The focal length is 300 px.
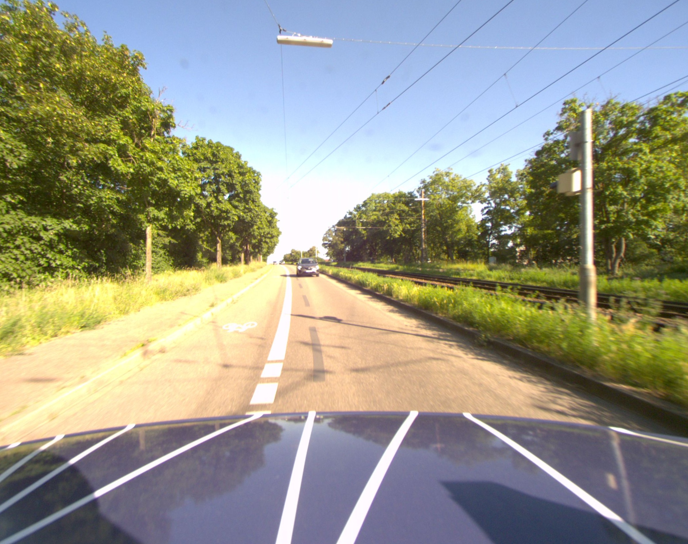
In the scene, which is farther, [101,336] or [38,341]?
[101,336]

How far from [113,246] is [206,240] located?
22.5m

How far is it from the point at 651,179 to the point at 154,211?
75.0 feet

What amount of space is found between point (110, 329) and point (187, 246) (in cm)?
2382

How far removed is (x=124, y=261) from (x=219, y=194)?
24.7ft

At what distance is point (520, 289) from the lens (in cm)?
1548

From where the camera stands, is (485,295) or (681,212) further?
(681,212)

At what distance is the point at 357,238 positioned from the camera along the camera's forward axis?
236 feet

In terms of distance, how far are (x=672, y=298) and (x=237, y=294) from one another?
1503 centimetres

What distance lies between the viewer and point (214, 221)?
25298 mm

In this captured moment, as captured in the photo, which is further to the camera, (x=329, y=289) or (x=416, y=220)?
(x=416, y=220)

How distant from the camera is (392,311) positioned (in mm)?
9976

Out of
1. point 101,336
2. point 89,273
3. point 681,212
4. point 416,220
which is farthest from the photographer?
point 416,220

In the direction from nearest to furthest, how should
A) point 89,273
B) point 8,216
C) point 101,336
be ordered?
point 101,336 < point 8,216 < point 89,273

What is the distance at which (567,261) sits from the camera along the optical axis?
3582cm

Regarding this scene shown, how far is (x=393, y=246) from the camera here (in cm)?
5167

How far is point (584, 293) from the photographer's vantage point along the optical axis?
438 centimetres

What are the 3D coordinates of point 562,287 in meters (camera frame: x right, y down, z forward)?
(9.13, 0.62, 13.82)

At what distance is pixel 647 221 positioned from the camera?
19394 millimetres

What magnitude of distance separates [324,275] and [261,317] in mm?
22027

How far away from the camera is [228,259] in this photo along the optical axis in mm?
45358

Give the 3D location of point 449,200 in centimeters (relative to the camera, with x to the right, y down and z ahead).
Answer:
(1667, -1161, 5056)

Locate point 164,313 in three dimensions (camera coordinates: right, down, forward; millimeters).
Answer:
(-5337, 1216, 8439)
